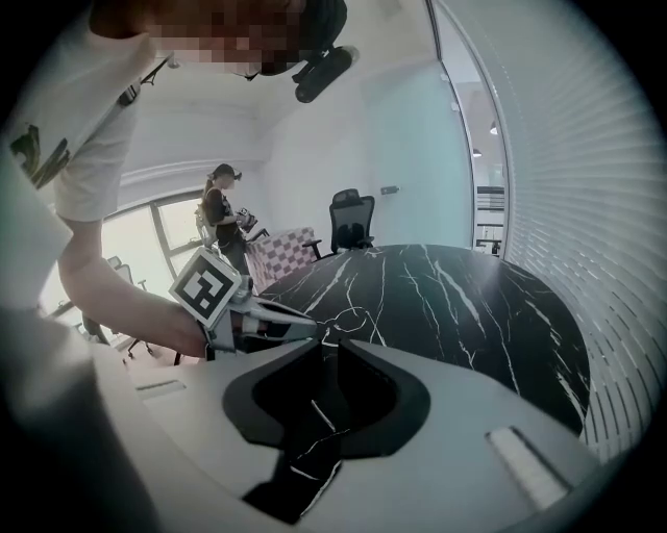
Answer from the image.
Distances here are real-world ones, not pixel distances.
the spot at (321, 147) / the spot at (391, 311) distance - 2.17 m.
black office chair visible - Yep.
dist the spot at (388, 213) to the spot at (319, 144) - 1.27 m.
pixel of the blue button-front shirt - Not in this picture.
black marble table in frame - Yep.
